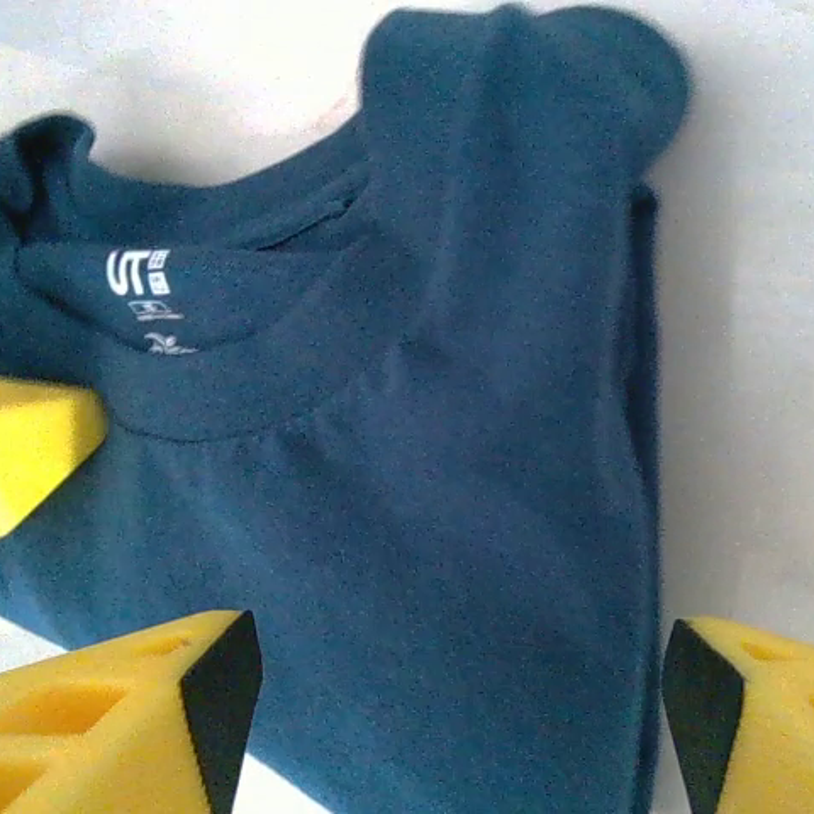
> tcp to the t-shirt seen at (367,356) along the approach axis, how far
roughly 2.7 inches
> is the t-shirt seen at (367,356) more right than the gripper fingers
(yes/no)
no
